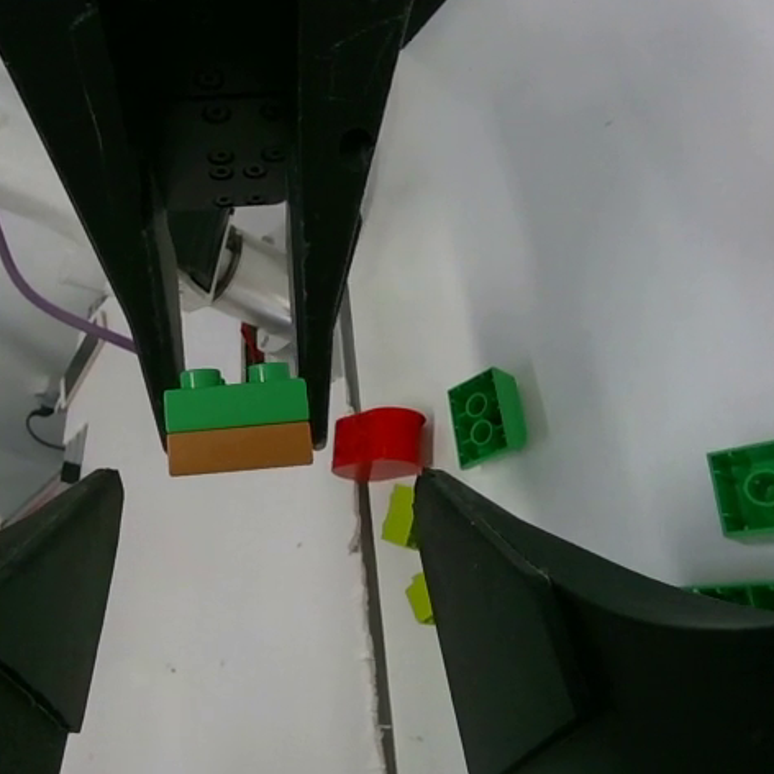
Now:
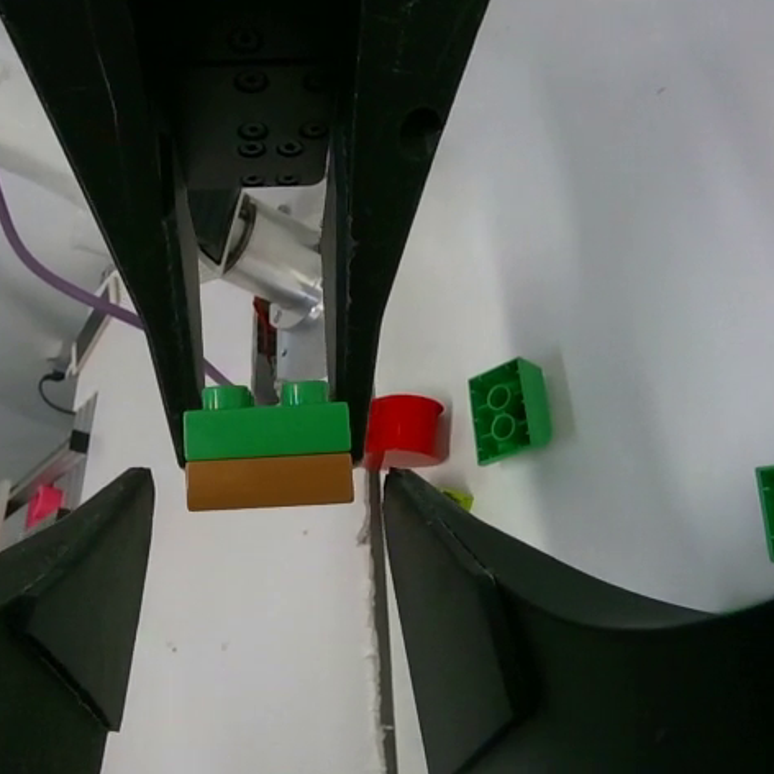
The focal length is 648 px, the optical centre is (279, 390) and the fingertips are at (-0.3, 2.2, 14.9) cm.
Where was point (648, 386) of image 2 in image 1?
[610, 387]
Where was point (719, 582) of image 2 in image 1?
[683, 559]
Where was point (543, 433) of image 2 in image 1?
[519, 436]
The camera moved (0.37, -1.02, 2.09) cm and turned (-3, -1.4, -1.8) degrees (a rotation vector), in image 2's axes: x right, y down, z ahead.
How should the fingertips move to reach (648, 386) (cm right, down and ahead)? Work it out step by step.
Same point in image 1: (610, 387)
Lens distortion: small
Corrected for the turn = (610, 387) rotated by (3, 1.4, 1.8) degrees = (631, 364)
Shift in y = 364 - 386 = -22 px
Pixels from centre = 364 - 390 = -26 px
Depth = (focal length × move down - pixels from centre × move ahead) / shift = (648 × (-1.02) - (-26) × 2.09) / (-22) = (-660.96 - (-54.34)) / (-22) = -606.62 / (-22) = 27.6 cm
Right of the camera ≈ 15.9 cm
Down from the camera ≈ -0.2 cm
From the fingertips = (right, down, depth) - fingertips = (15.9, -0.2, 27.6) - (-0.3, 2.2, 14.9) = (16.2, -2.4, 12.7) cm
Between the fingers? no
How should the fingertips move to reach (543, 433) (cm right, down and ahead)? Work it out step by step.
Same point in image 1: (519, 436)
Lens distortion: small
Corrected for the turn = (519, 436) rotated by (3, 1.4, 1.8) degrees = (535, 410)
Shift in y = 410 - 433 = -23 px
Pixels from centre = 410 - 390 = 20 px
Depth = (focal length × move down - pixels from centre × move ahead) / shift = (648 × (-1.02) - 20 × 2.09) / (-23) = (-660.96 - 41.8) / (-23) = -702.76 / (-23) = 30.6 cm
Right of the camera ≈ 12.6 cm
Down from the camera ≈ 2.1 cm
From the fingertips = (right, down, depth) - fingertips = (12.6, 2.1, 30.6) - (-0.3, 2.2, 14.9) = (12.9, -0.1, 15.7) cm
Between the fingers? no
